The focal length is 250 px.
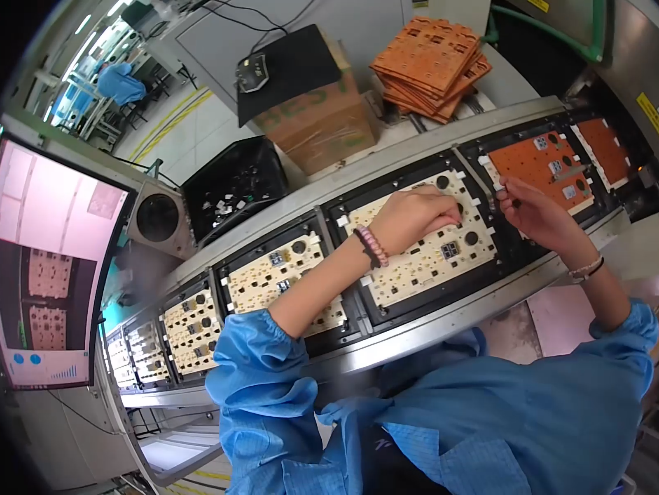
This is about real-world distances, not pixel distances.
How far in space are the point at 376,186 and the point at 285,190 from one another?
174 mm

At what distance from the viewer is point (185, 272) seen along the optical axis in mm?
531

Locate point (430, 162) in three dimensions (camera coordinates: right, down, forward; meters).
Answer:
(0.169, -0.147, 0.388)

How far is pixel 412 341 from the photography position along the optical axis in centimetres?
35.2

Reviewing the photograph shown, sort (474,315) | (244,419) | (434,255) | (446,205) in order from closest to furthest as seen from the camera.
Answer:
(244,419) → (446,205) → (474,315) → (434,255)

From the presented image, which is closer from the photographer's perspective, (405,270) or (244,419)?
(244,419)

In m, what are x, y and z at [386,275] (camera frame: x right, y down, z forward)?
(0.090, 0.043, 0.387)

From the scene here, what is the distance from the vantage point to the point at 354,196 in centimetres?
42.1

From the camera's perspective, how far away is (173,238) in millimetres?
536

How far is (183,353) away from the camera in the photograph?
1.680 ft

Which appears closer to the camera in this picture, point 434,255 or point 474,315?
point 474,315

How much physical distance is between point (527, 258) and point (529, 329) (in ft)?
2.843

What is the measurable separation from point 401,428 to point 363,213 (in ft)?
1.063

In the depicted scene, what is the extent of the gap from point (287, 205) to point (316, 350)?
0.851 ft

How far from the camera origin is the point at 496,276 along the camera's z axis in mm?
321

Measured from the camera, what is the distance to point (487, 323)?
91.4 centimetres

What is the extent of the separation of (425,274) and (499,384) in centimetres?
20.1

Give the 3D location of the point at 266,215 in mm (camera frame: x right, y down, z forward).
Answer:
(-120, -59, 466)

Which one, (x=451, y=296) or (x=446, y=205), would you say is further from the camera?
(x=451, y=296)

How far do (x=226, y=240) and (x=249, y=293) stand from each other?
0.124m

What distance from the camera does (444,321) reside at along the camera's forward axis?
0.338m

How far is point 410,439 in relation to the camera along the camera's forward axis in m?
0.183

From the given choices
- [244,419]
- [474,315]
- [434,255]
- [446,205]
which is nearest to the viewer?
[244,419]
